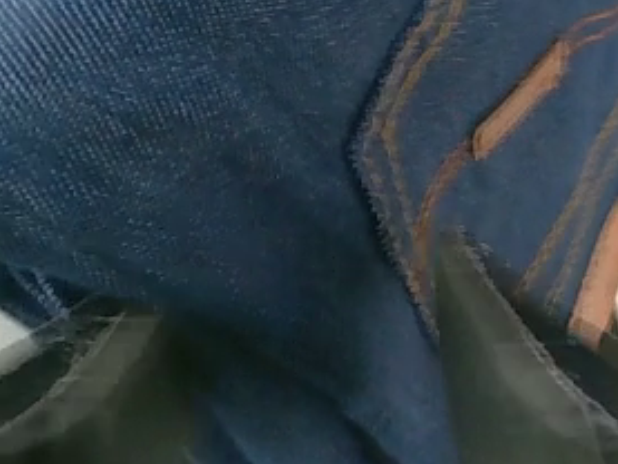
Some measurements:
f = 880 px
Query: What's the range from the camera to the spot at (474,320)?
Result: about 4.0 inches
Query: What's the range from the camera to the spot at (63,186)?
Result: about 4.0 inches
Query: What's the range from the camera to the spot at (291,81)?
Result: about 4.7 inches
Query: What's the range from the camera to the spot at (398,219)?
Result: about 5.6 inches
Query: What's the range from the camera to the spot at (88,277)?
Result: about 4.2 inches
